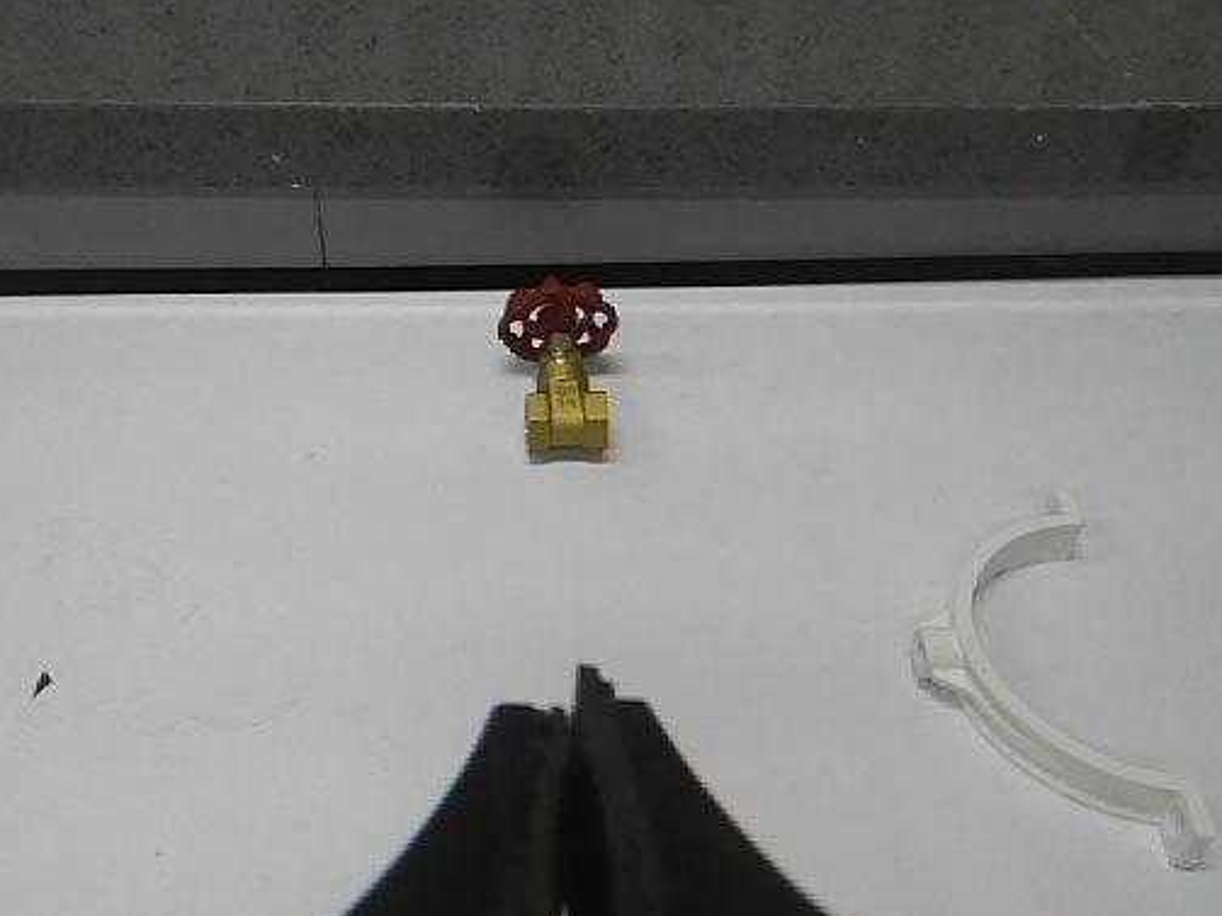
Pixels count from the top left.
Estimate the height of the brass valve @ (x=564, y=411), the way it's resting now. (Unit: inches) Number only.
1.0

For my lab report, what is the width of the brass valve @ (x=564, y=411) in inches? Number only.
1.1

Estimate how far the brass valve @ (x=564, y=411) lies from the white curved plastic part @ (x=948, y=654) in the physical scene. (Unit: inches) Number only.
6.9

